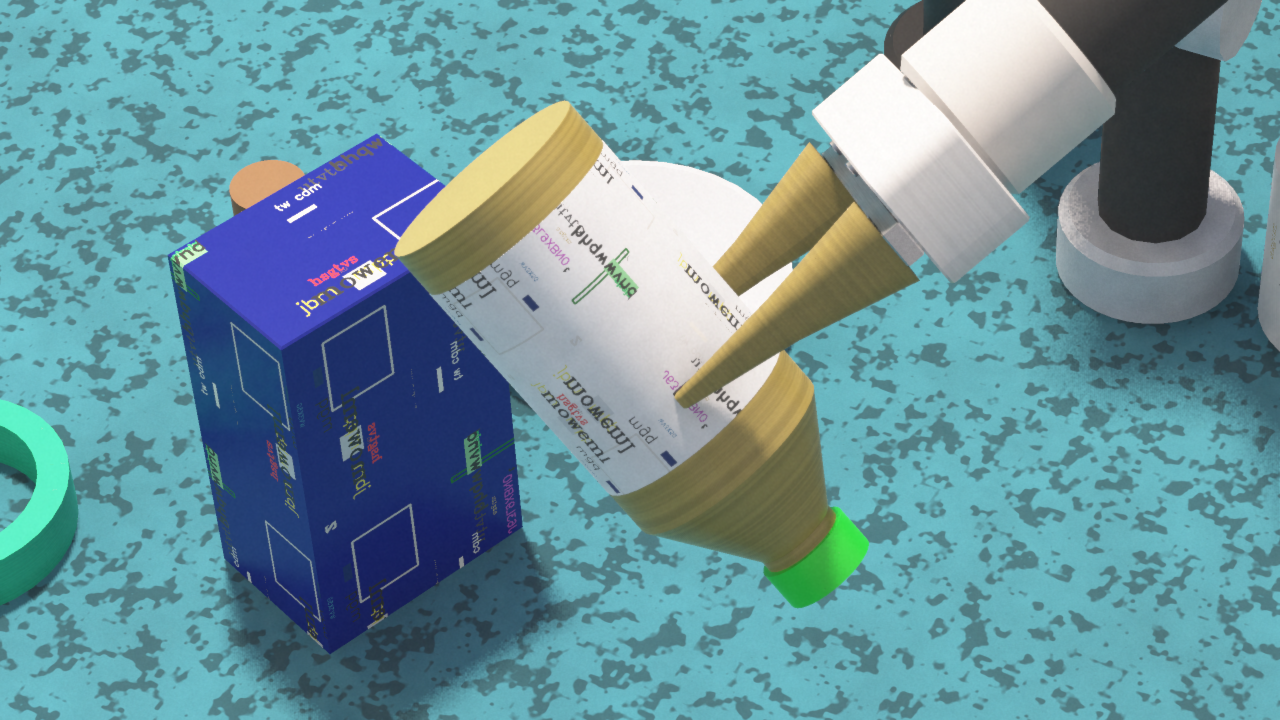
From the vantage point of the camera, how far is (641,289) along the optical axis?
0.98 m

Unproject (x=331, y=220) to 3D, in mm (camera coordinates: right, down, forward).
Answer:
(-114, -51, 1284)

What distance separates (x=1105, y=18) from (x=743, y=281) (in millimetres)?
141

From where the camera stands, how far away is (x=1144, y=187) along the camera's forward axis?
4.692 ft

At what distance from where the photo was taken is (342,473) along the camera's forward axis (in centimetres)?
129.8

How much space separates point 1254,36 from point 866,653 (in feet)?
1.36

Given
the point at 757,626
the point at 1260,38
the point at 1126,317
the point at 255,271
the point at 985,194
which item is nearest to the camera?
the point at 985,194

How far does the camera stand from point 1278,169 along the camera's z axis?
139.5 cm

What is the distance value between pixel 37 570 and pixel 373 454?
167 millimetres

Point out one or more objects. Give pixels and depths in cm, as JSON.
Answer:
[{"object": "bottle", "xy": [623, 346], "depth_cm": 98.2}]

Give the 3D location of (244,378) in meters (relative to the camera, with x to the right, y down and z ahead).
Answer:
(-0.145, 0.007, 1.278)

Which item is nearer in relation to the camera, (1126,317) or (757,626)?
(757,626)

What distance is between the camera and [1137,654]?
133.6cm

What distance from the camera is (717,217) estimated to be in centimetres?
150.5

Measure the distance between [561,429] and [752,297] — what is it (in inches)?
18.61

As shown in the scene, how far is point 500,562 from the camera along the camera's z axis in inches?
54.51

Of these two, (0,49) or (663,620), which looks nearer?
(663,620)

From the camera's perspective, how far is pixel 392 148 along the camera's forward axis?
4.304ft
